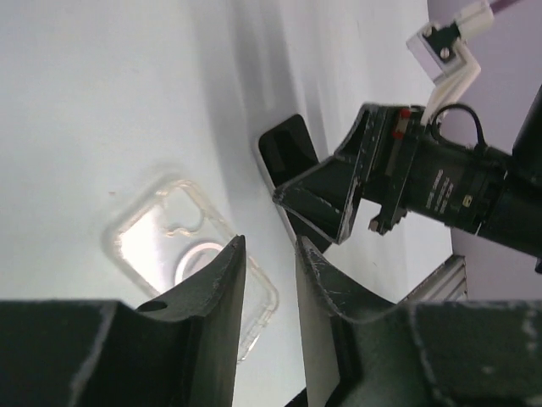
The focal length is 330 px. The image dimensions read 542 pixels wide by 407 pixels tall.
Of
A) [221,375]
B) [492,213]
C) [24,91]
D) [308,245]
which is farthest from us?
[492,213]

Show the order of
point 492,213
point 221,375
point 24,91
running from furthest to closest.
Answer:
point 492,213, point 24,91, point 221,375

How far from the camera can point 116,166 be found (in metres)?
0.22

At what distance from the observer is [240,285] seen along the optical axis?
0.388 feet

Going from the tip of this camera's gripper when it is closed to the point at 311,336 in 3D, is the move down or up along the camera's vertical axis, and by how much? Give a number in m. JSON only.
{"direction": "down", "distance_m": 0.018}

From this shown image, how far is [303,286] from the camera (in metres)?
0.11

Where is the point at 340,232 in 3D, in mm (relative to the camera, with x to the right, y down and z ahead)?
(50, 23, 246)

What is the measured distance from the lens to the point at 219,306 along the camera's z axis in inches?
2.99

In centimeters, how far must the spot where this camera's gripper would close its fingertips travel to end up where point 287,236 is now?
17.5

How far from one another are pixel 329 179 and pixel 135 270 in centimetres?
15.2

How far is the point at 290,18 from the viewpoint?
331mm

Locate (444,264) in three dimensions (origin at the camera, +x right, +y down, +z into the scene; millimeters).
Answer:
(314, 115, 603)

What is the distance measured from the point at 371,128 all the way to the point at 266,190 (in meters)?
0.12

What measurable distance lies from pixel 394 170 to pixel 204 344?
0.21 metres

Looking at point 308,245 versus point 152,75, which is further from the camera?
point 152,75

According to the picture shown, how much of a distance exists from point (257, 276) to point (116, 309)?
267 millimetres

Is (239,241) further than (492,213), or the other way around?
(492,213)

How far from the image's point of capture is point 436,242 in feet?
1.89

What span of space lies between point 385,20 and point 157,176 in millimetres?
404

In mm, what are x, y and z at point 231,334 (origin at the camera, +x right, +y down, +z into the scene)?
(-12, 38, 95)

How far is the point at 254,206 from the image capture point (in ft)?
0.97

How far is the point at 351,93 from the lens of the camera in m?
0.40

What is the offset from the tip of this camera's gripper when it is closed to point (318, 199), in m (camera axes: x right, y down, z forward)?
(0.037, -0.019, 0.109)

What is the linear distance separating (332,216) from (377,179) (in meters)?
0.04

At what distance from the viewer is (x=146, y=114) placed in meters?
0.23

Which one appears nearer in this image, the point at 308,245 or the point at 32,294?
the point at 308,245

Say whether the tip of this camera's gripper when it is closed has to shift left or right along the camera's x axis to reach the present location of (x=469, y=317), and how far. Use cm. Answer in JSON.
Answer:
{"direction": "right", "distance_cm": 2.2}
